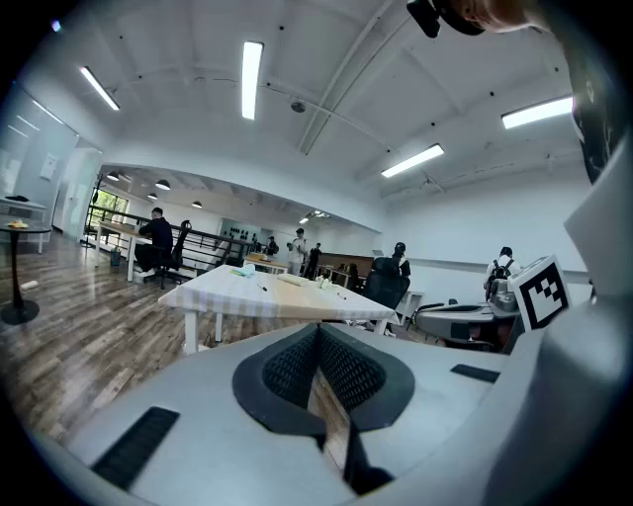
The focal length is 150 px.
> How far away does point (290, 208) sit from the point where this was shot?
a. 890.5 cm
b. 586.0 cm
b.
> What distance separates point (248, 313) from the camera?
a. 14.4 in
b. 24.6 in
b.
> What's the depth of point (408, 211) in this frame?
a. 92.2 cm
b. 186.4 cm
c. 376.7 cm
c.
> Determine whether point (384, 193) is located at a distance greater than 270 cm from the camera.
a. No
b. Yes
b.
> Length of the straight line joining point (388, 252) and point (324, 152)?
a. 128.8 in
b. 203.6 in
a.
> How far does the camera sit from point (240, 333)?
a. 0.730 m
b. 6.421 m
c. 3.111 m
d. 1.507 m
d.
